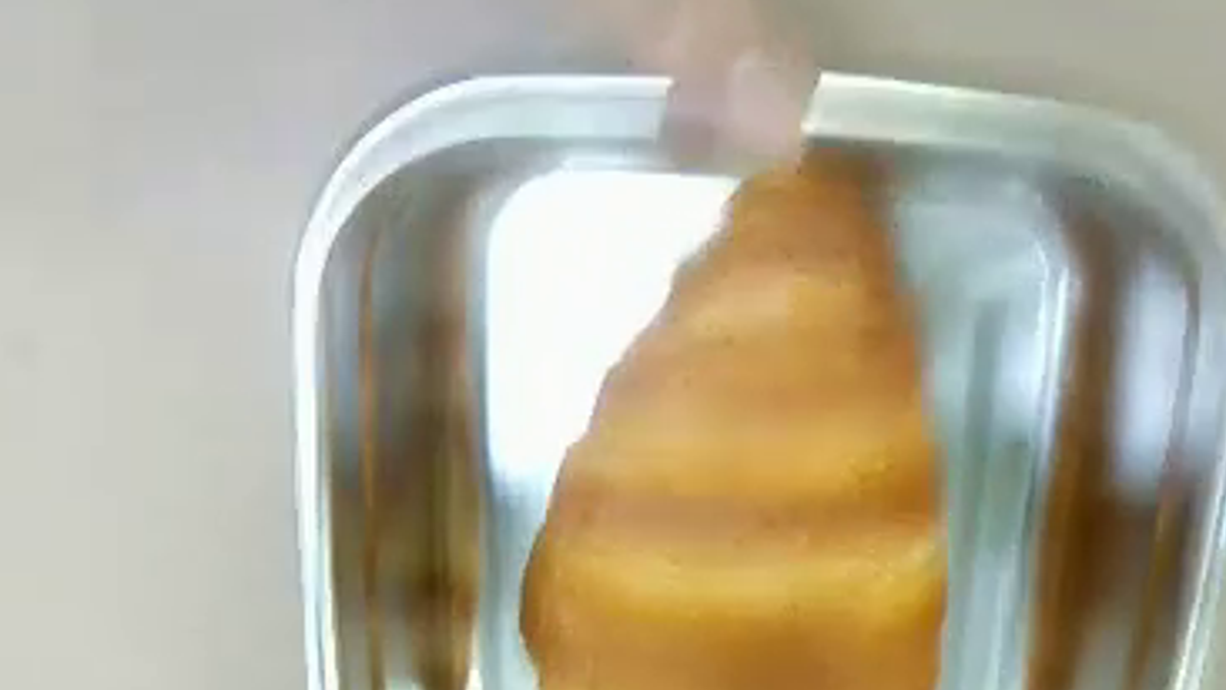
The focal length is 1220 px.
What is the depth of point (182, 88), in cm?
19.3
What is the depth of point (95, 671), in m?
0.232
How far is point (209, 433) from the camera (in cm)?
21.4
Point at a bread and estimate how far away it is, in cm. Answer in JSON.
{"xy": [735, 577], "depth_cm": 17.3}
